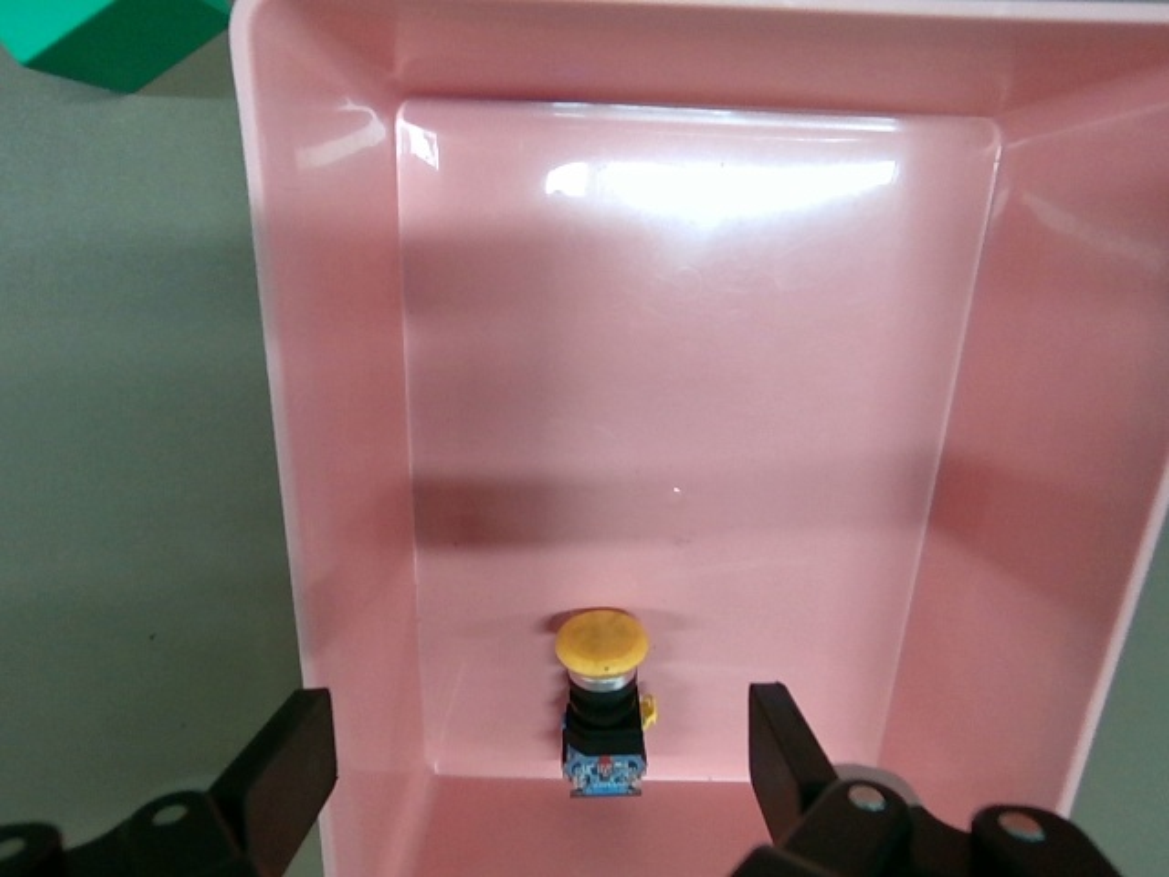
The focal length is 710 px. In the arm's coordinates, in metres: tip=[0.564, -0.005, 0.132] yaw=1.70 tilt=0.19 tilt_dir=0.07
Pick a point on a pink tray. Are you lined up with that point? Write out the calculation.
Pink tray: pixel (740, 327)
Spot straight below the gripper: (561, 487)
Offset right in the picture ≈ 0.071 m
Offset up in the picture ≈ 0.064 m
Picture right, in the arm's axes = (cos(yaw), sin(yaw)) = (cos(1.70), sin(1.70)) = (-0.129, 0.992)
Picture up, in the arm's axes = (-sin(yaw), cos(yaw)) = (-0.992, -0.129)
Move = offset right × picture right + offset up × picture up = 0.071 × (-0.129, 0.992) + 0.064 × (-0.992, -0.129) = (-0.073, 0.062) m
Target = tip + move = (0.564, -0.005) + (-0.073, 0.062) = (0.491, 0.057) m
Length of the move = √((-0.073)² + 0.062²) = 0.096 m
Lined up (within 0.02 m)? 0.096 ≥ 0.02, so no
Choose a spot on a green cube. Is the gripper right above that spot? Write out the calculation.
Green cube: pixel (112, 44)
Spot straight below the gripper: (561, 487)
Offset right in the picture ≈ -0.134 m
Offset up in the picture ≈ 0.160 m
Picture right, in the arm's axes = (cos(yaw), sin(yaw)) = (cos(1.70), sin(1.70)) = (-0.129, 0.992)
Picture up, in the arm's axes = (-sin(yaw), cos(yaw)) = (-0.992, -0.129)
Move = offset right × picture right + offset up × picture up = -0.134 × (-0.129, 0.992) + 0.160 × (-0.992, -0.129) = (-0.141, -0.154) m
Target = tip + move = (0.564, -0.005) + (-0.141, -0.154) = (0.423, -0.159) m
Length of the move = √((-0.141)² + (-0.154)²) = 0.209 m
Lined up (within 0.02 m)? 0.209 ≥ 0.02, so no
